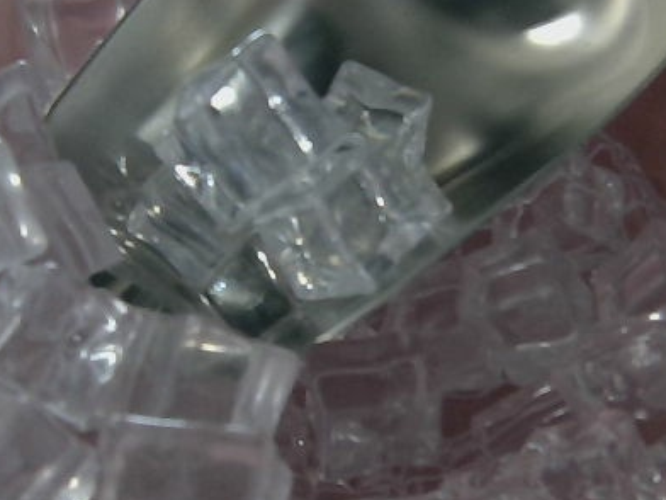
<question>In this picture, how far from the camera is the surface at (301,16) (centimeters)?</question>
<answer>About 18.3 centimeters.</answer>
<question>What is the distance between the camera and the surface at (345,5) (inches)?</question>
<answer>About 7.2 inches.</answer>
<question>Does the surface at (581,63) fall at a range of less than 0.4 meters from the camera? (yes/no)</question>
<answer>Yes.</answer>
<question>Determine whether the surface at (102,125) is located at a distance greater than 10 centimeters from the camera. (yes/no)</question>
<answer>Yes.</answer>
